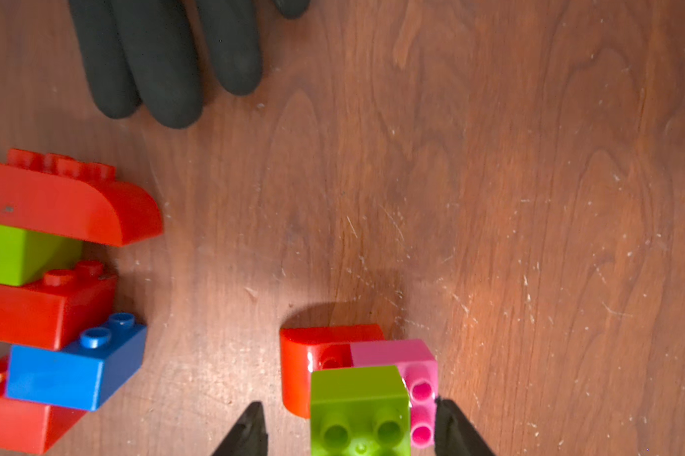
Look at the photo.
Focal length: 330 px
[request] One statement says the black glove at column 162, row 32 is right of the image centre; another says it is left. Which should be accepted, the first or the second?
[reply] the second
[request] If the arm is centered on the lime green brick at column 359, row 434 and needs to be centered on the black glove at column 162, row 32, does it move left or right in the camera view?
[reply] left
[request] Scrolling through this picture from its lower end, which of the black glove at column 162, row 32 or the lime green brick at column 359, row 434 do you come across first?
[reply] the lime green brick
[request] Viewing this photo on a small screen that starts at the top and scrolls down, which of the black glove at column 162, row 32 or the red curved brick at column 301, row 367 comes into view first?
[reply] the black glove
